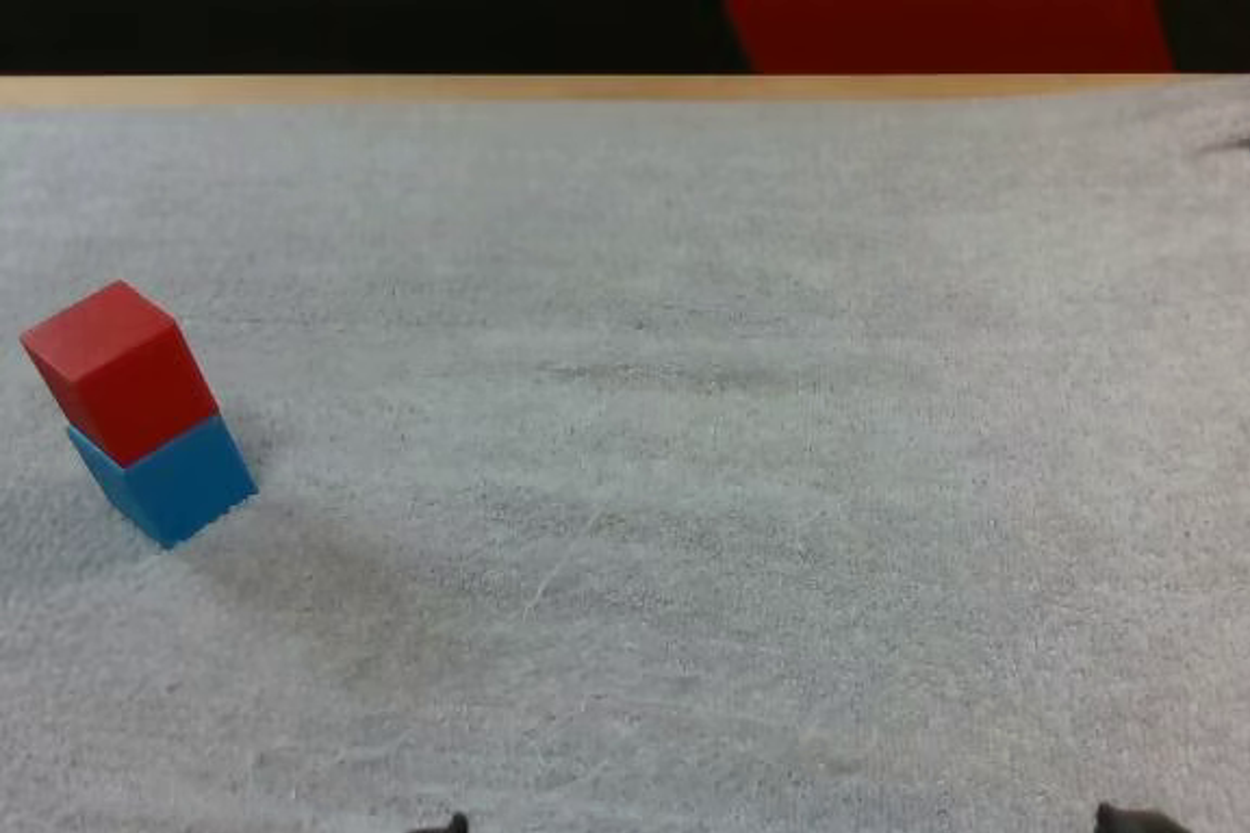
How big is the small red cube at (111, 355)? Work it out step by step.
Physical size ≈ 5.5 cm
Edges: (80, 302), (164, 444)
Apparent size = √((164 − 80)² + (444 − 302)²) = 165 px
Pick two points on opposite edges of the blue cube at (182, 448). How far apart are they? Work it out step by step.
Physical size ≈ 5.1 cm
Edges: (109, 495), (222, 423)
Apparent size = √((222 − 109)² + (495 − 423)²) = 134 px
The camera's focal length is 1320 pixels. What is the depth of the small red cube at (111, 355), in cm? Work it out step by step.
Depth = focal length × physical size ÷ apparent size = 1320 × 5.5 ÷ 165 = 44.0 cm
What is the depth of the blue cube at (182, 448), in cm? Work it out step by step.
Depth = focal length × physical size ÷ apparent size = 1320 × 5.1 ÷ 134 = 50.2 cm
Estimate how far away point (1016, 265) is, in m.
0.563
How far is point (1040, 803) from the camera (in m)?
0.376
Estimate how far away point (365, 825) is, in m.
0.391
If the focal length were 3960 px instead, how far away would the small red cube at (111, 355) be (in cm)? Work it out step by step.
Depth = focal length × physical size ÷ apparent size = 3960 × 5.5 ÷ 165 = 132.0 cm
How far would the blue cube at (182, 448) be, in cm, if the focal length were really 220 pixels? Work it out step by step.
Depth = focal length × physical size ÷ apparent size = 220 × 5.1 ÷ 134 = 8.4 cm
